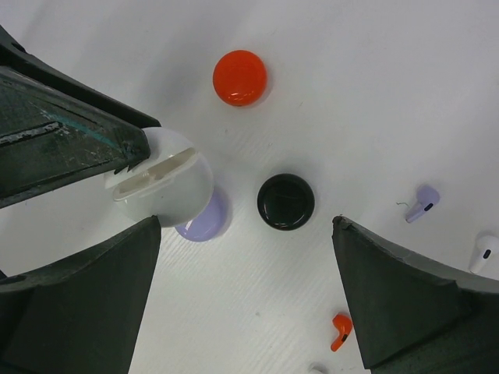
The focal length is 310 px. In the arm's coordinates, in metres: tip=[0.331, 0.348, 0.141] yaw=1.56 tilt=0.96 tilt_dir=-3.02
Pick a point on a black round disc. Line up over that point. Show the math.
Black round disc: at (286, 202)
Spot straight below the gripper: (270, 216)
Offset right in the image ≈ 0.014 m
Offset up in the image ≈ 0.011 m
Image right, in the arm's axes = (cos(yaw), sin(yaw)) = (cos(1.56), sin(1.56)) = (0.011, 1.000)
Image up, in the arm's axes = (-sin(yaw), cos(yaw)) = (-1.000, 0.011)
Move = offset right × image right + offset up × image up = 0.014 × (0.011, 1.000) + 0.011 × (-1.000, 0.011) = (-0.011, 0.014) m
Target = tip + move = (0.331, 0.348) + (-0.011, 0.014) = (0.320, 0.362) m
Length of the move = √((-0.011)² + 0.014²) = 0.018 m
Lined up before moving (within 0.02 m)? 0.018 < 0.02, so yes
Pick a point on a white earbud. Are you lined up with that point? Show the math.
White earbud: at (487, 245)
Spot straight below the gripper: (270, 216)
Offset right in the image ≈ 0.172 m
Offset up in the image ≈ -0.023 m
Image right, in the arm's axes = (cos(yaw), sin(yaw)) = (cos(1.56), sin(1.56)) = (0.011, 1.000)
Image up, in the arm's axes = (-sin(yaw), cos(yaw)) = (-1.000, 0.011)
Move = offset right × image right + offset up × image up = 0.172 × (0.011, 1.000) + (-0.023) × (-1.000, 0.011) = (0.025, 0.172) m
Target = tip + move = (0.331, 0.348) + (0.025, 0.172) = (0.356, 0.520) m
Length of the move = √(0.025² + 0.172²) = 0.174 m
Lined up (within 0.02 m)? 0.174 ≥ 0.02, so no
